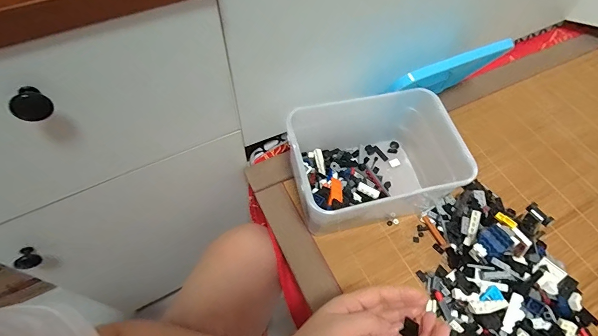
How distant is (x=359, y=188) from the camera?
491 mm

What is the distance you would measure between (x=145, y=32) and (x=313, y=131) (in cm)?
25.8

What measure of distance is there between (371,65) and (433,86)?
0.374 feet

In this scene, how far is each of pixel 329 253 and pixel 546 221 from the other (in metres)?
0.275

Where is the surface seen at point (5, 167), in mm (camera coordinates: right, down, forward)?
(-306, 0, 346)

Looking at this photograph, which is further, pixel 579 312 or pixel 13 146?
pixel 579 312

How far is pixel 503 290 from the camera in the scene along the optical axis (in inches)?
16.61

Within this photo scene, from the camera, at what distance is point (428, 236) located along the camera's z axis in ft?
1.576

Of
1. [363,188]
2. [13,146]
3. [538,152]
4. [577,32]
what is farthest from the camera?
[577,32]

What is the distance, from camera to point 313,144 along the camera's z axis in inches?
20.40

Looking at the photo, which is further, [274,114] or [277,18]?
[274,114]

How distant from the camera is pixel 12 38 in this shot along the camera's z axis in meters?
0.266

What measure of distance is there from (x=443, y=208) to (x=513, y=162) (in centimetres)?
17.4

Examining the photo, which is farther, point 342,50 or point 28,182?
point 342,50

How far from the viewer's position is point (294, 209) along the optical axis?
493 millimetres

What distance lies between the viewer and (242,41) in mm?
367

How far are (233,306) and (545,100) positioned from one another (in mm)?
668

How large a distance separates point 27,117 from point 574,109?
825 mm

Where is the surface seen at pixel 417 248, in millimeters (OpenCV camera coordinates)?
(168, 115, 472)

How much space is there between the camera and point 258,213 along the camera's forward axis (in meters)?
0.568

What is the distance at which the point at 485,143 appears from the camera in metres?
0.570

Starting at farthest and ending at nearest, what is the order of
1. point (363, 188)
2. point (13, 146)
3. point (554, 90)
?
1. point (554, 90)
2. point (363, 188)
3. point (13, 146)

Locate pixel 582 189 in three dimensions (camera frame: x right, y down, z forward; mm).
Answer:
(454, 35, 531)
